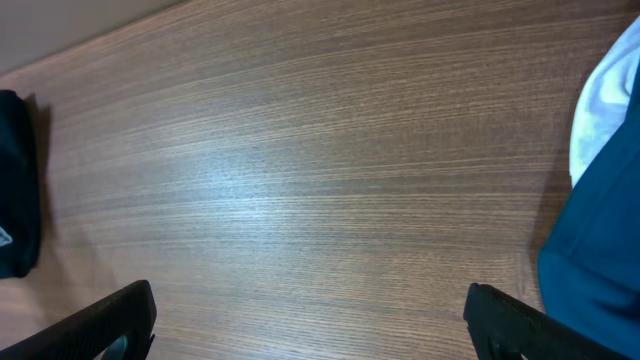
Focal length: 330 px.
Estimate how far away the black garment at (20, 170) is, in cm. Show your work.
Actual span ≈ 25.5 cm
Opposite edges: (20, 99), (20, 276)
Span in pixels = 276 - 99 = 177 px
Distance from the camera = focal length × actual span / span in pixels = 330 × 25.5 / 177 = 47.5 cm
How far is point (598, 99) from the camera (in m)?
0.216
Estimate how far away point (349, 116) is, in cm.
29.0
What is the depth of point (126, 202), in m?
0.397
